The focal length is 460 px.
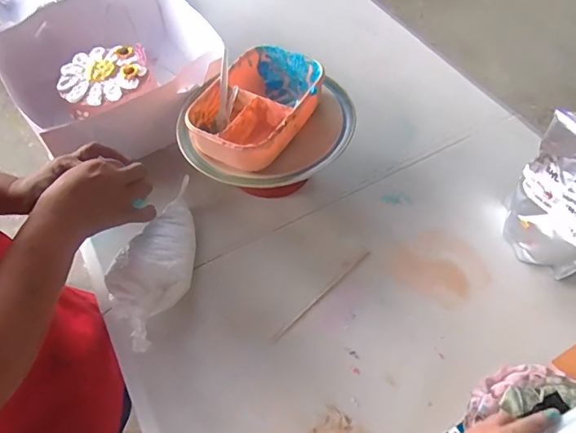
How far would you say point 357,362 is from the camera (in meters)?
0.586

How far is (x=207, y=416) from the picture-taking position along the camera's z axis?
1.839 ft

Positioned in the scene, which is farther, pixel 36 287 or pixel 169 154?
pixel 169 154

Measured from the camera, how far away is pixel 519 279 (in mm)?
670

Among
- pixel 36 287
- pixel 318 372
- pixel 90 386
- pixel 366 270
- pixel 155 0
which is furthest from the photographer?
pixel 155 0

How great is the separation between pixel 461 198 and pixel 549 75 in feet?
5.403

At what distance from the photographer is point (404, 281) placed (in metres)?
0.636

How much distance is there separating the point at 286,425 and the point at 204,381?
11.5cm

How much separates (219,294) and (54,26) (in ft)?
2.237

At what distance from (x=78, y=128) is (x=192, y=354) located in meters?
0.380

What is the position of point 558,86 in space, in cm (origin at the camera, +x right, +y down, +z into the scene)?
(114.6, -55.1, 195.9)

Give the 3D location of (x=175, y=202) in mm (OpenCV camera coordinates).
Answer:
(-174, -22, 717)

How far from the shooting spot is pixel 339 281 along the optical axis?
2.101 feet

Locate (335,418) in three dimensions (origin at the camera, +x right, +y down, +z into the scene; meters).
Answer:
(0.057, 0.243, 0.556)

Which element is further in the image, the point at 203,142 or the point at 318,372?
the point at 203,142

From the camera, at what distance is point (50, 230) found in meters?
0.470

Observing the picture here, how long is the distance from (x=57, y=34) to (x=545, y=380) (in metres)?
1.032

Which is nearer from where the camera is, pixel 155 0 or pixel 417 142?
pixel 417 142

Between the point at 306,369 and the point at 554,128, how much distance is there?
1.344 feet

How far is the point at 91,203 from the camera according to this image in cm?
50.7

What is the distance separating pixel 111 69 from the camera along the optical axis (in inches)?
32.24

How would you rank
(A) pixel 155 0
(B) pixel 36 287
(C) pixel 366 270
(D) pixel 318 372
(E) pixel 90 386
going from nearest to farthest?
1. (B) pixel 36 287
2. (D) pixel 318 372
3. (C) pixel 366 270
4. (E) pixel 90 386
5. (A) pixel 155 0

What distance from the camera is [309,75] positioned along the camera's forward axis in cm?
73.3
